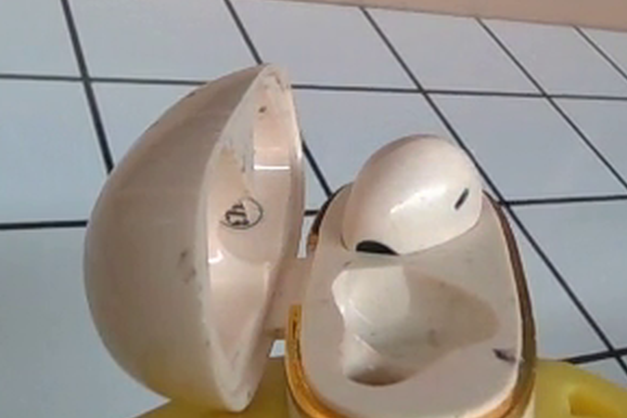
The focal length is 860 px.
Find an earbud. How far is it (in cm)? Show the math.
Location: (415, 196)
Opposite edges: (350, 196), (482, 196)
Size in pixels = 482 - 350 = 132 px
Physical size: about 1.5 cm
Distance from the camera = focal length * physical size / size in pixels = 860 * 1.5 / 132 = 9.8 cm
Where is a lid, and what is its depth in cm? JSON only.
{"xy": [194, 237], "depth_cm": 6.6}
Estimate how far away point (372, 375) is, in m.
0.074
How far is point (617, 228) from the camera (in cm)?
47.3
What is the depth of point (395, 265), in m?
0.085
